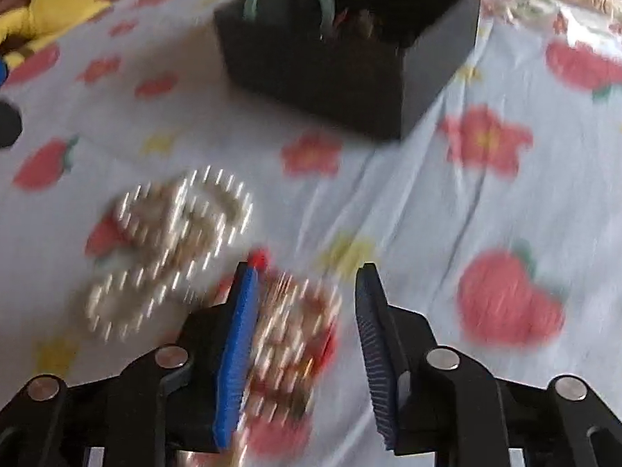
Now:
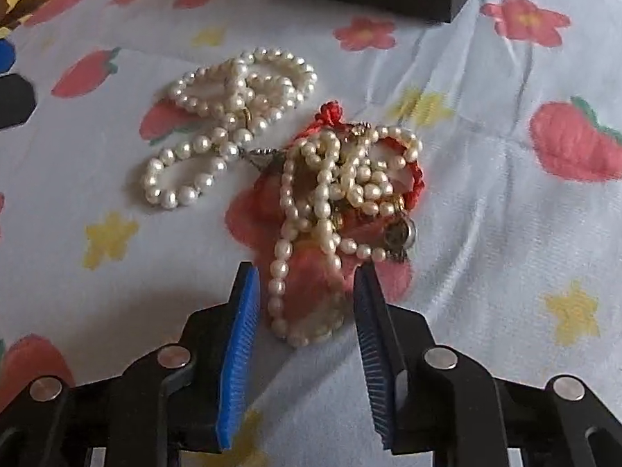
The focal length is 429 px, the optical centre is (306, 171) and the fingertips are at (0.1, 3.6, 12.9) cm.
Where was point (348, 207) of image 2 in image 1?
[255, 374]
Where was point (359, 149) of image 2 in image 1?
[278, 305]
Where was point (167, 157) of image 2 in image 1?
[106, 286]
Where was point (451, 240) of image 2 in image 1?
[353, 405]
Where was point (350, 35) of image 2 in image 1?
[296, 156]
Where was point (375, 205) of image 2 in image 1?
[280, 374]
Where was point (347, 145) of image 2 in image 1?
[267, 299]
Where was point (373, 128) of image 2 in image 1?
[296, 280]
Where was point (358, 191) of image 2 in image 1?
[268, 354]
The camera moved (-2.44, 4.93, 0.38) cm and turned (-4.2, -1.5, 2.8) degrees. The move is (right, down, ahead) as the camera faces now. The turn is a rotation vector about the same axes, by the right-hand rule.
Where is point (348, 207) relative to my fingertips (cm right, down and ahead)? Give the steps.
Match in image 1: (255, 374)
Lens distortion: too large to triangulate
Depth by eye ≈ 14.3 cm
Right of the camera = (x - centre x) × depth / focal length = (348 - 306) × 14.3 / 429 = 1.4 cm
Down from the camera = (y - centre y) × depth / focal length = (207 - 171) × 14.3 / 429 = 1.2 cm
From the fingertips = (right, down, depth) - fingertips = (1.4, 1.2, 14.3) - (0.1, 3.6, 12.9) = (1.3, -2.4, 1.4) cm
Between the fingers? no
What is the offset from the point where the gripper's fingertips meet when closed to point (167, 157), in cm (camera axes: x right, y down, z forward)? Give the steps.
Match in image 1: (106, 286)
Lens distortion: too large to triangulate
Depth by eye ≈ 17.8 cm
Right of the camera ≈ -6.0 cm
Down from the camera ≈ -0.6 cm
From the fingertips = (right, down, depth) - fingertips = (-6.0, -0.6, 17.8) - (0.1, 3.6, 12.9) = (-6.1, -4.2, 4.9) cm
Between the fingers? no
